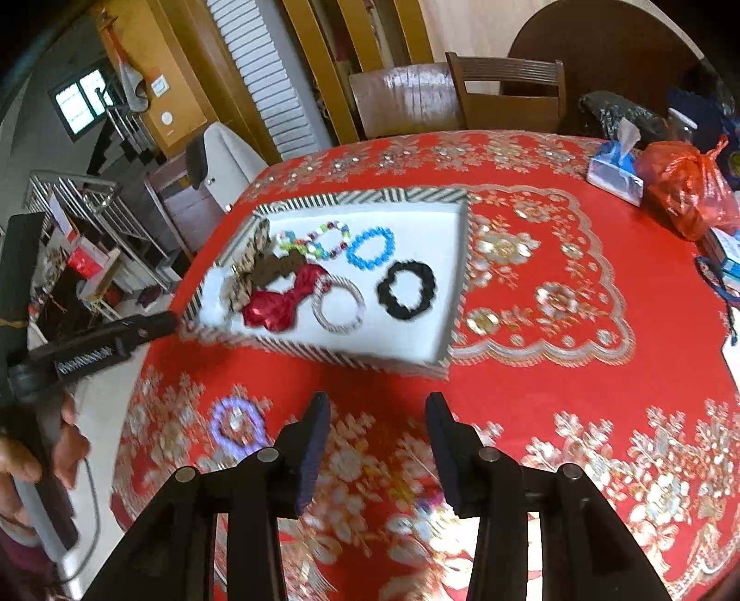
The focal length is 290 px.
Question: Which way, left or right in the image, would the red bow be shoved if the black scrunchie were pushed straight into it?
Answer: left

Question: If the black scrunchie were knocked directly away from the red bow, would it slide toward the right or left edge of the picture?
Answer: right

